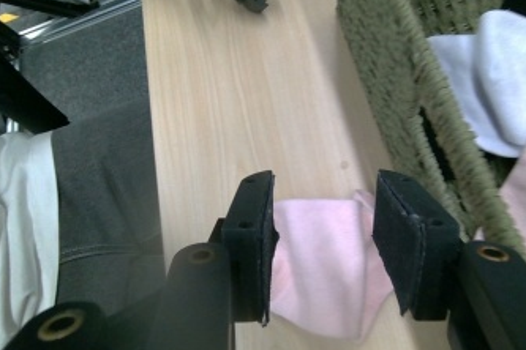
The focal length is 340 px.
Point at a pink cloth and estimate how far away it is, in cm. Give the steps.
Location: (330, 282)
Endpoints: (330, 337), (335, 201)
Size in the image = √((335 - 330)² + (337 - 201)²) = 136 px
Real size ≈ 8.6 cm
Depth = focal length · real size / size in the image = 340 · 8.6 / 136 = 21.5 cm
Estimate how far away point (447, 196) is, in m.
0.169
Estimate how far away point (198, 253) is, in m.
0.072
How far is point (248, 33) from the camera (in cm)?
30.9
